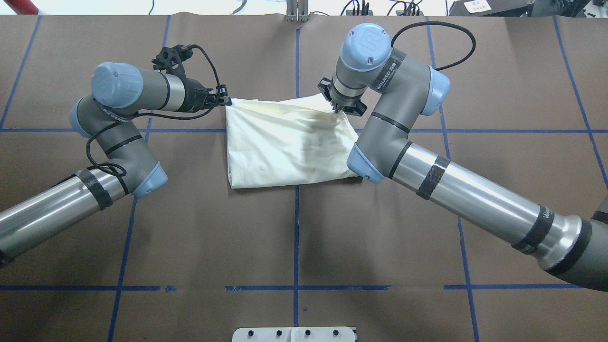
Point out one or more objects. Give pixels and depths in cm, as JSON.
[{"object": "red water bottle", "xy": [20, 7], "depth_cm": 112.3}, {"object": "aluminium frame post", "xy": [297, 10], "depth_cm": 99.5}, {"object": "black power adapter box", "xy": [459, 8], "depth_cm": 112.2}]
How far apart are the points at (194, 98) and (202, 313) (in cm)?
47.1
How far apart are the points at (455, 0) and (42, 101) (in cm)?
135.0
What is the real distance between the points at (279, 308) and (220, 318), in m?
0.131
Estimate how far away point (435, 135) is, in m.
0.898
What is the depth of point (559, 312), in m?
0.745
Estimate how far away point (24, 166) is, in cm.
85.5
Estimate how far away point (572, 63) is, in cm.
98.2
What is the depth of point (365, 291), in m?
0.760
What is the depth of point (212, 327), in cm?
72.7
